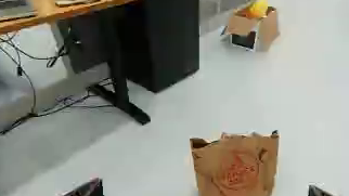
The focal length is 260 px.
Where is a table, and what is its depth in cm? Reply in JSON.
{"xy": [95, 2], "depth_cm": 99.4}
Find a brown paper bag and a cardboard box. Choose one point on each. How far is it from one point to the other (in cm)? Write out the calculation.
Brown paper bag: at (234, 174), depth: about 105.6 cm
Cardboard box: at (270, 29), depth: about 239.9 cm
Gap in the image plane: about 122.8 cm
Depth gap = 239.9 - 105.6 = 134.3 cm
Distance = sqrt(gap in the image plane^2 + depth gap^2) = sqrt(122.8^2 + 134.3^2) = 182.0 cm
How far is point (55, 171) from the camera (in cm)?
127.6
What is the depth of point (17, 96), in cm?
152.3
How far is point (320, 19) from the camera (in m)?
3.040
